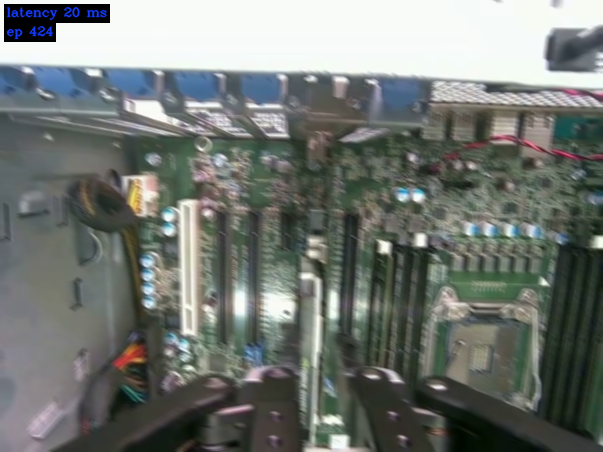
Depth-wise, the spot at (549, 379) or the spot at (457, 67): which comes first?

The spot at (457, 67) is in front.

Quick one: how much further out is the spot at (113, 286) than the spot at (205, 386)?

The gap is 12.3cm.

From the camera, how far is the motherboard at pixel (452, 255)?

24.4cm from the camera.

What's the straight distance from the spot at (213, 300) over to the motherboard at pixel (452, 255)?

I get 16.0cm.

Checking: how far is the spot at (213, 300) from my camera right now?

Estimated at 24.4cm.

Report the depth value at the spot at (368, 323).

Depth: 24.8cm.

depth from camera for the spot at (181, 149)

I'd say 23.0cm.

